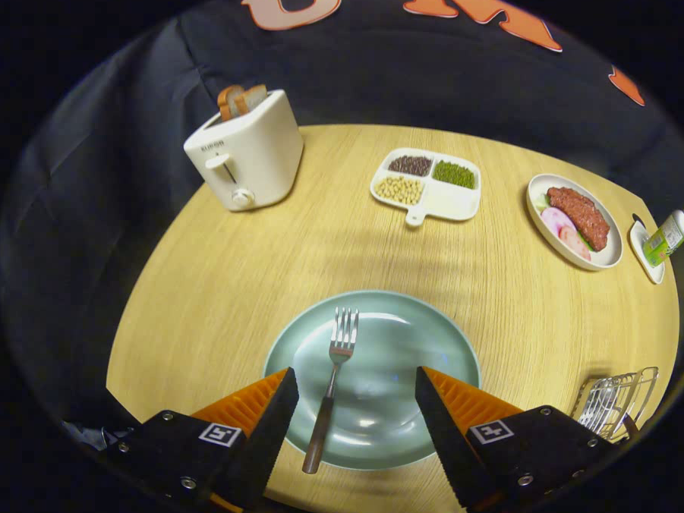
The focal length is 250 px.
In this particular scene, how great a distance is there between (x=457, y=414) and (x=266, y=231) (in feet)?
1.162

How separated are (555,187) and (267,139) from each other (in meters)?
0.467

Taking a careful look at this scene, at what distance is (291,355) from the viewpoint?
0.229m

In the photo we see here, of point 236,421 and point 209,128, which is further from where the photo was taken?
point 209,128

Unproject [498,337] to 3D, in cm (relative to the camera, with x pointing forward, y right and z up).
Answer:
(21.6, 16.8, -9.8)

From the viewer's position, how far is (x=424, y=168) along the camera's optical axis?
0.382 m

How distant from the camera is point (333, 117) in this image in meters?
0.648

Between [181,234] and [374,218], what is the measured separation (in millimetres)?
358

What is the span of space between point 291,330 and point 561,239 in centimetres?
38.1

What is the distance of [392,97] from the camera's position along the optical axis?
20.27 inches

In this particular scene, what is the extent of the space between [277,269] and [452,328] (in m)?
0.226

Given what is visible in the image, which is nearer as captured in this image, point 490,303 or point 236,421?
point 236,421

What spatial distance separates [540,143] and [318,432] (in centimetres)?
77.9

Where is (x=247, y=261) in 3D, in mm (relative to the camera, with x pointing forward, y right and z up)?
(336, -135, -6)

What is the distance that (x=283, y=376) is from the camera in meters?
0.128

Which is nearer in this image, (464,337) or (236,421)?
(236,421)

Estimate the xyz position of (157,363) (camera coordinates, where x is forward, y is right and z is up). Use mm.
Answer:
(257, -277, -172)

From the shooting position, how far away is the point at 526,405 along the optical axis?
159 millimetres

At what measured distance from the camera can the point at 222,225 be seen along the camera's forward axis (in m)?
0.396

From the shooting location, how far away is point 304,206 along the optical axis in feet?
1.269

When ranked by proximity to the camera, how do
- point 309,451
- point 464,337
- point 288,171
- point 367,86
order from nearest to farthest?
point 309,451 < point 464,337 < point 288,171 < point 367,86

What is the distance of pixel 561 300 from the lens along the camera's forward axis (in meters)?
0.219

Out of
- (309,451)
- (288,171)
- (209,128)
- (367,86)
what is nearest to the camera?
(309,451)
